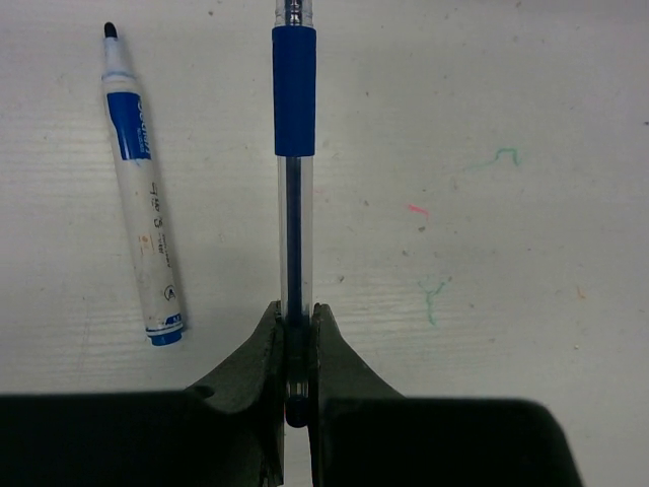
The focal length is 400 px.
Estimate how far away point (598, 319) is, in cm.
23.6
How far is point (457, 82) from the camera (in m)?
0.207
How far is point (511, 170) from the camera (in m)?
0.217
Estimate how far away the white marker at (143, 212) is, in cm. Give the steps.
Actual span ≈ 13.7 cm
Edge pixels: (109, 23), (167, 343)
Span in the image = √((167 - 109)² + (343 - 23)²) = 325 px
Distance from the camera = focal length × actual span / span in the image = 400 × 13.7 / 325 = 16.9 cm
